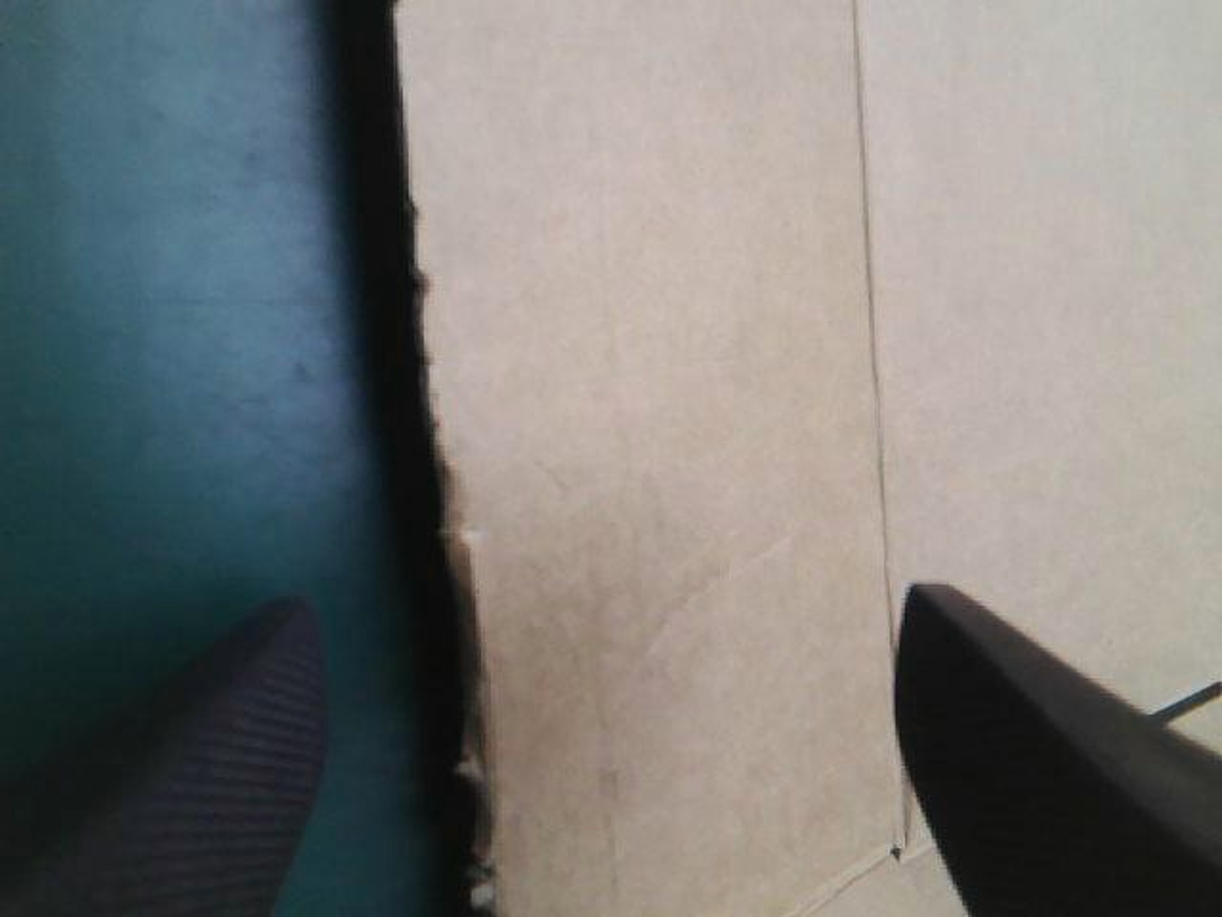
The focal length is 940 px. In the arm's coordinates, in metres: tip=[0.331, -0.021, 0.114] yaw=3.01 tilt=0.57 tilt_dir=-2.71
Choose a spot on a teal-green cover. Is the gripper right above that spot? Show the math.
Teal-green cover: pixel (174, 344)
Spot straight below the gripper: (497, 593)
Offset right in the picture ≈ -0.046 m
Offset up in the picture ≈ 0.042 m
Picture right, in the arm's axes = (cos(yaw), sin(yaw)) = (cos(3.01), sin(3.01)) = (-0.991, 0.131)
Picture up, in the arm's axes = (-sin(yaw), cos(yaw)) = (-0.131, -0.991)
Move = offset right × picture right + offset up × picture up = -0.046 × (-0.991, 0.131) + 0.042 × (-0.131, -0.991) = (0.040, -0.048) m
Target = tip + move = (0.331, -0.021) + (0.040, -0.048) = (0.371, -0.069) m
Distance to move = √(0.040² + (-0.048)²) = 0.062 m
Lined up (within 0.02 m)? 0.062 ≥ 0.02, so no
